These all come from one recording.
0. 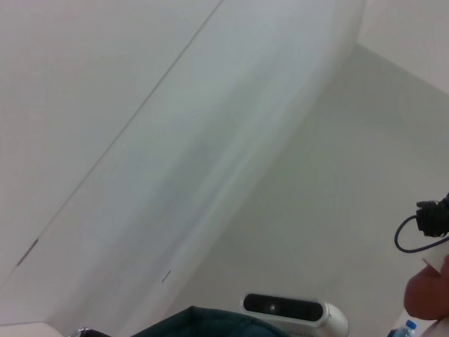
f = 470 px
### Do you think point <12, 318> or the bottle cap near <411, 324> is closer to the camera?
Point <12, 318>, it seems.

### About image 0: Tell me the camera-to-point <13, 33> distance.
About 0.40 m from the camera.

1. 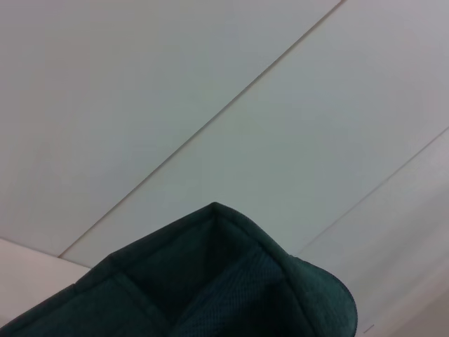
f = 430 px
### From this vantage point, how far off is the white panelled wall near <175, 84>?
Close to 0.37 m.

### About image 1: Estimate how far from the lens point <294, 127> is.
It's 0.49 m away.

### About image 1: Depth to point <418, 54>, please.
I'd say 0.51 m.

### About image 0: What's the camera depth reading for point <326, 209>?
Around 1.74 m.

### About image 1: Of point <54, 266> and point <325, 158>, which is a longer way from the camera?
It would be point <325, 158>.

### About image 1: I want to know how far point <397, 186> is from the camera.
It's roughly 0.73 m from the lens.

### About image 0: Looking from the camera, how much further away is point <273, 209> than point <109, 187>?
Roughly 1.02 m farther from the camera.

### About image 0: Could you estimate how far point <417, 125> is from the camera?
1.73 m from the camera.

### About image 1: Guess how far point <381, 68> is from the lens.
The camera is 0.49 m from point <381, 68>.

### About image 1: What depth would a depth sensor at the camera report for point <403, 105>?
It's 0.57 m away.

